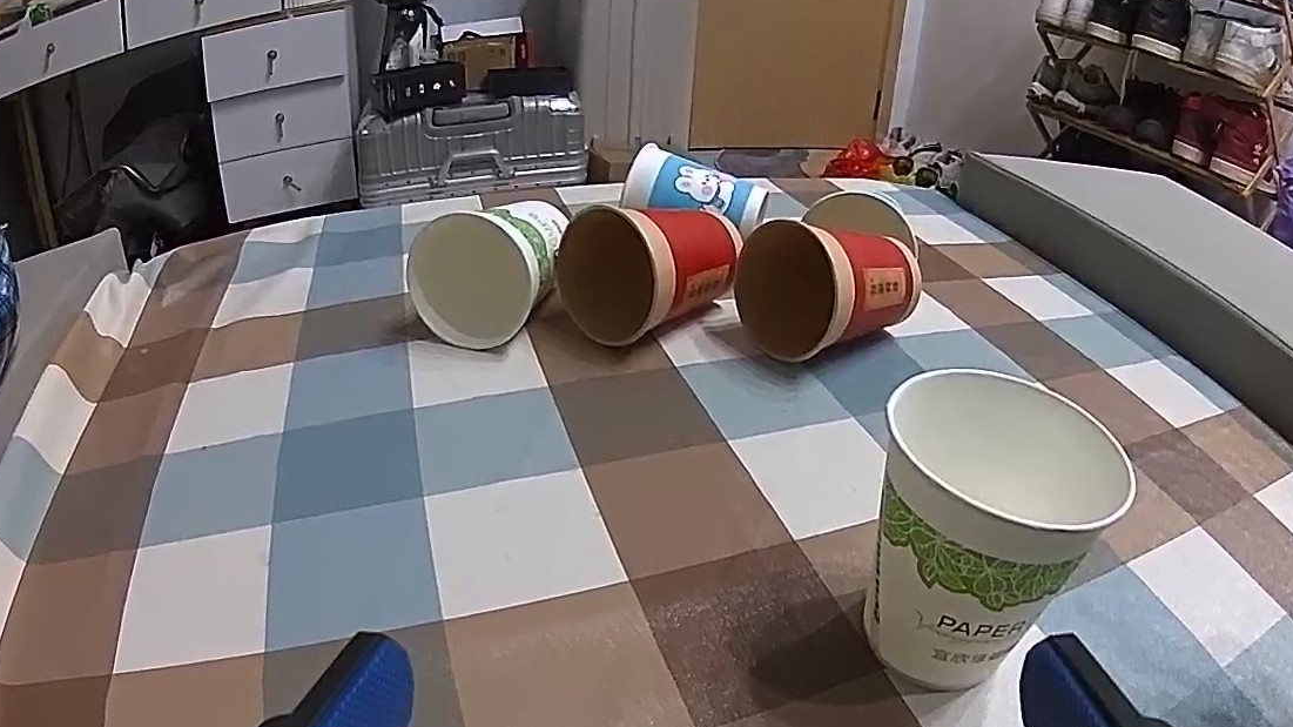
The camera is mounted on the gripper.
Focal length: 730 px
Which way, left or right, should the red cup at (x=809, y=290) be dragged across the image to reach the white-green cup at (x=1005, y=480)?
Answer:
Right.
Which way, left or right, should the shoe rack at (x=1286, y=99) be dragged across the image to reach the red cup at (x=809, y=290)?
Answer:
Left.
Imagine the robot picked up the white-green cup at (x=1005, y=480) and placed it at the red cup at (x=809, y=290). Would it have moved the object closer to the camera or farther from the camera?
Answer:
Farther.
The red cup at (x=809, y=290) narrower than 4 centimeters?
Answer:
Nope.
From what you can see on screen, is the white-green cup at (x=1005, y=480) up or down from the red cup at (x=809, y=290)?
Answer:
Down.
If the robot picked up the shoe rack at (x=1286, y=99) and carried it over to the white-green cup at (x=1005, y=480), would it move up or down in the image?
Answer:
Down.
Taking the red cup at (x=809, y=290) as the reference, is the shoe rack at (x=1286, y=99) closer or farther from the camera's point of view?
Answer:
Farther.
